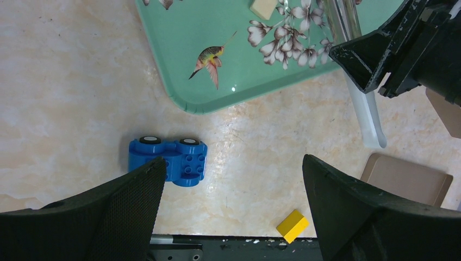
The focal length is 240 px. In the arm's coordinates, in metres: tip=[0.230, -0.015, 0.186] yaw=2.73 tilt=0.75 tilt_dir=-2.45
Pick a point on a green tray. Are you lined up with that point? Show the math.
Green tray: at (195, 25)
Spot straight below the gripper: (183, 118)
Offset right in the picture ≈ 0.018 m
Offset up in the picture ≈ 0.113 m
Picture right, in the arm's axes = (cos(yaw), sin(yaw)) = (cos(2.73), sin(2.73)) = (-0.916, 0.400)
Picture up, in the arm's axes = (-sin(yaw), cos(yaw)) = (-0.400, -0.916)
Move = offset right × picture right + offset up × picture up = 0.018 × (-0.916, 0.400) + 0.113 × (-0.400, -0.916) = (-0.062, -0.096) m
Target = tip + move = (0.230, -0.015) + (-0.062, -0.096) = (0.168, -0.111) m
Distance to move = √((-0.062)² + (-0.096)²) = 0.114 m
Lined up (within 0.02 m)? 0.114 ≥ 0.02, so no
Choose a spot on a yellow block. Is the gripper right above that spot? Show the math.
Yellow block: at (295, 223)
Spot straight below the gripper: (183, 118)
Offset right in the picture ≈ 0.183 m
Offset up in the picture ≈ -0.193 m
Picture right, in the arm's axes = (cos(yaw), sin(yaw)) = (cos(2.73), sin(2.73)) = (-0.916, 0.400)
Picture up, in the arm's axes = (-sin(yaw), cos(yaw)) = (-0.400, -0.916)
Move = offset right × picture right + offset up × picture up = 0.183 × (-0.916, 0.400) + (-0.193) × (-0.400, -0.916) = (-0.090, 0.250) m
Target = tip + move = (0.230, -0.015) + (-0.090, 0.250) = (0.140, 0.235) m
Distance to move = √((-0.090)² + 0.250²) = 0.266 m
Lined up (within 0.02 m)? 0.266 ≥ 0.02, so no
